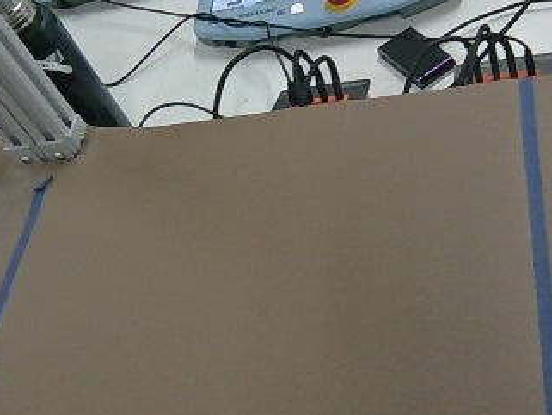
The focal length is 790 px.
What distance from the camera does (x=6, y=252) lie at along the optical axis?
0.648 m

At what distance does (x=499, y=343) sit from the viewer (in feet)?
1.543

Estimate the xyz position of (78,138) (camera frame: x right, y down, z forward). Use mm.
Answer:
(-166, -58, 673)

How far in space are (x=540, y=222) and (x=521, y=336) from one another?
8.0 centimetres

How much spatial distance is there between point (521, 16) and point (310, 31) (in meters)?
0.213

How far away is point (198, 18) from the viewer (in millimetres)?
871

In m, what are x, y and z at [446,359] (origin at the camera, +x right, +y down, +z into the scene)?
(0.101, 0.090, 0.476)

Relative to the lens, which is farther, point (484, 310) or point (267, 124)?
point (267, 124)

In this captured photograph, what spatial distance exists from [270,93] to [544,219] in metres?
0.371

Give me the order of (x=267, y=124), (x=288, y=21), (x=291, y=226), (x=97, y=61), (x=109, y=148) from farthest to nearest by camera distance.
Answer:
(x=97, y=61) → (x=288, y=21) → (x=109, y=148) → (x=267, y=124) → (x=291, y=226)

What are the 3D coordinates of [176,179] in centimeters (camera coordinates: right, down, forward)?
(-7.9, -2.2, 63.4)

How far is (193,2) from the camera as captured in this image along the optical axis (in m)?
0.948

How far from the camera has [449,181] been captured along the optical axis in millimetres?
548

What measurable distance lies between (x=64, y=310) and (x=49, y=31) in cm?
24.5

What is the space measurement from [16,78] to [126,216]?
0.440 feet

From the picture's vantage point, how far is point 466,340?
0.478m

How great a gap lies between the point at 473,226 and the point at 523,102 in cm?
11.1

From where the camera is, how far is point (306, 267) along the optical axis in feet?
1.790

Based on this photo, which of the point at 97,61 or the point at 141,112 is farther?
the point at 97,61

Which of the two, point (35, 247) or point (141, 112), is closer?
point (35, 247)

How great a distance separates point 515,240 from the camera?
0.505 metres

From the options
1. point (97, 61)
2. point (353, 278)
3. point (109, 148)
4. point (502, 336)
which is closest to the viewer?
point (502, 336)

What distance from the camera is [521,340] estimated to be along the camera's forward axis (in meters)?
0.467
